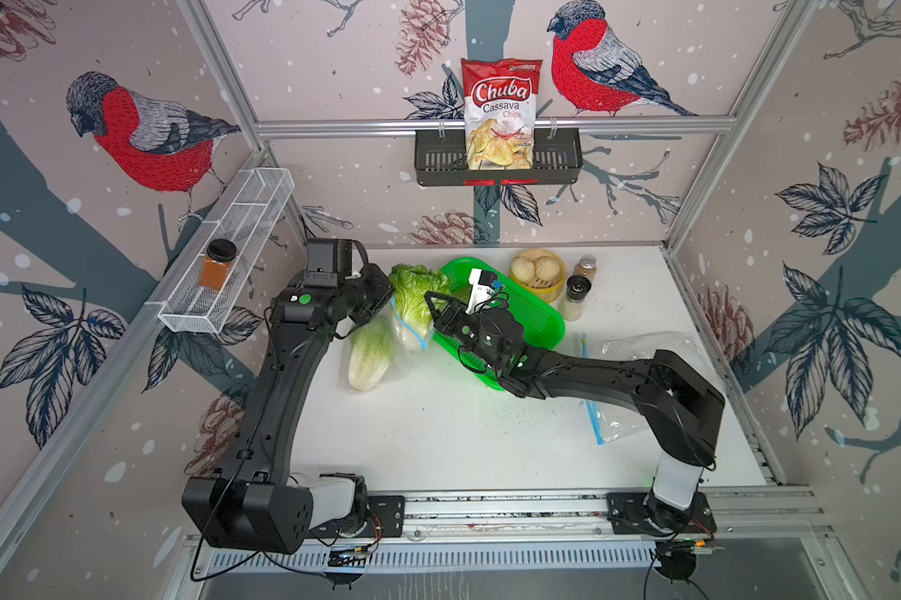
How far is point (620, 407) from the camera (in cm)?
52.9
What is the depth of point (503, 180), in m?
0.925
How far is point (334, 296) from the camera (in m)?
0.531
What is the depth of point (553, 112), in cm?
96.5
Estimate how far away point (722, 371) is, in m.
0.990
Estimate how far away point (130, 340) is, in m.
0.594
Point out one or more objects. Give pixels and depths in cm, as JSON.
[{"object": "red Chuba chips bag", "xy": [501, 97], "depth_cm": 86.2}, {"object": "brown spice shaker", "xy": [587, 267], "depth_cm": 104.0}, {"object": "black lid spice shaker", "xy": [578, 285], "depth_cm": 98.4}, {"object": "black hanging wire basket", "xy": [440, 155], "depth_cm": 96.6}, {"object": "orange spice jar black lid", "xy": [217, 262], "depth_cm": 66.5}, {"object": "white wire shelf", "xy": [243, 215], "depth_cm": 87.2}]
